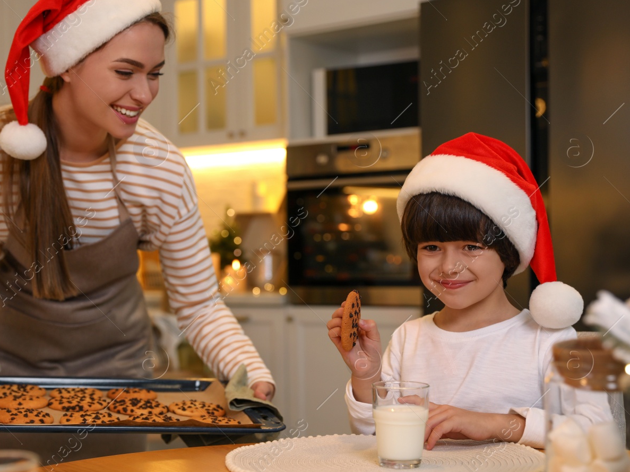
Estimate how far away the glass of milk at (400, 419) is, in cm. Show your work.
Opposite edges: (400, 381), (400, 468)
Real size ≈ 10.4 cm
Size in the image = 468 - 381 = 87 px
Focal length ≈ 740 px
Depth = focal length × real size / size in the image = 740 × 10.4 / 87 = 88.5 cm
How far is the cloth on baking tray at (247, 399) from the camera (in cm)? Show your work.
Opposite edges: (240, 364), (282, 420)
Real size ≈ 11.8 cm
Size in the image = √((282 - 240)² + (420 - 364)²) = 70 px
Depth = focal length × real size / size in the image = 740 × 11.8 / 70 = 124.7 cm
